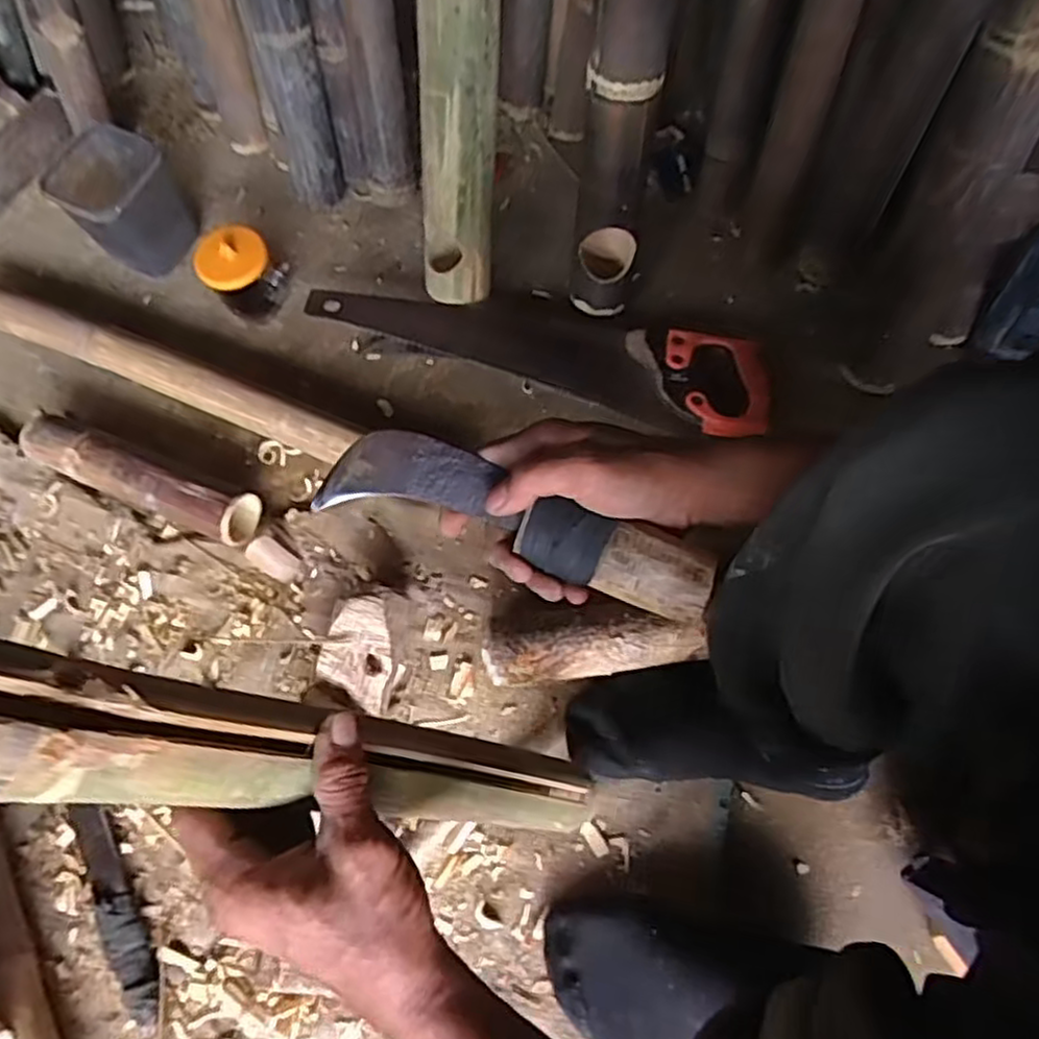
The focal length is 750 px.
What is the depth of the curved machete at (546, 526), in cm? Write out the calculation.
Edges: (333, 466), (715, 581)
Real size ≈ 23.3 cm
Size in pixels = √((715 - 333)² + (581 - 466)²) = 399 px
Depth = focal length · real size / size in pixels = 750 · 23.3 / 399 = 43.8 cm
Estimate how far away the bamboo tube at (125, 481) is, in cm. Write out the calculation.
Edges: (20, 432), (259, 528)
Real size ≈ 27.2 cm
Size in pixels = √((259 - 20)² + (528 - 432)²) = 258 px
Depth = focal length · real size / size in pixels = 750 · 27.2 / 258 = 79.1 cm
